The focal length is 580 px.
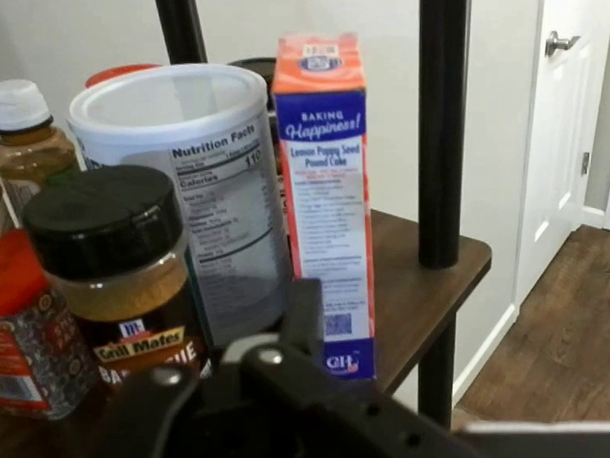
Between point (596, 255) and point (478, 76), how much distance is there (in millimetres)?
1399

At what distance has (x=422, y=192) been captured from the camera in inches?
15.42

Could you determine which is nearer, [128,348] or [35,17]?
[128,348]

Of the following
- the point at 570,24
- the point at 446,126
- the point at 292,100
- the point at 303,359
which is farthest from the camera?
the point at 570,24

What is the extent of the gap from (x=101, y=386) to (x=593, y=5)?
189.9 cm

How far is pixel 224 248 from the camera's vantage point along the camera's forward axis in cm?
32.0

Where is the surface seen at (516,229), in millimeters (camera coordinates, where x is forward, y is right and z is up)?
(1797, 677, 1)

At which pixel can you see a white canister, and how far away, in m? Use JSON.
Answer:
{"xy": [180, 133], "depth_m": 0.281}

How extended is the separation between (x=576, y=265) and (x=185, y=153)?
2.305 metres

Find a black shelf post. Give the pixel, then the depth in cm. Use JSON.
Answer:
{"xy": [443, 110], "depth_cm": 34.5}

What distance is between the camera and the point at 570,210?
2.264 meters

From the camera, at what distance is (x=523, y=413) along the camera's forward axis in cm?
170.5

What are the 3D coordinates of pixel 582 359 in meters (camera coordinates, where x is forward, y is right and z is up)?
(1.848, 0.930, -0.437)

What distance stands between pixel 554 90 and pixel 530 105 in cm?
16.9

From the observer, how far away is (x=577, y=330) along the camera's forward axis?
77.05 inches

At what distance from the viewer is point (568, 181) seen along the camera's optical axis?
6.921 ft

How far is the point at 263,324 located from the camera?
0.361m

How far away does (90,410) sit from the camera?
12.80 inches
